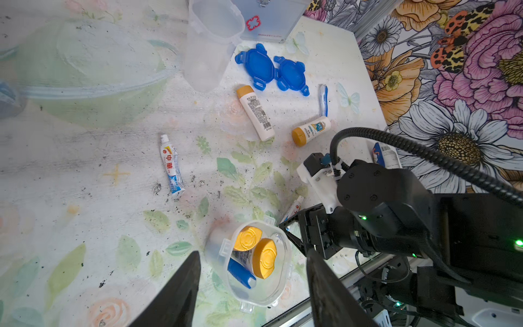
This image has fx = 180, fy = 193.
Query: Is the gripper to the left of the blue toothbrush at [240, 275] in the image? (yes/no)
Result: No
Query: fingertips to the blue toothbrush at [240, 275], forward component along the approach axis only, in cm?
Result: It's 8.0 cm.
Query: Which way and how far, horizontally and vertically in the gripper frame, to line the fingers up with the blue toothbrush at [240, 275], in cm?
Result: Move 1.9 cm left and 13.7 cm down.
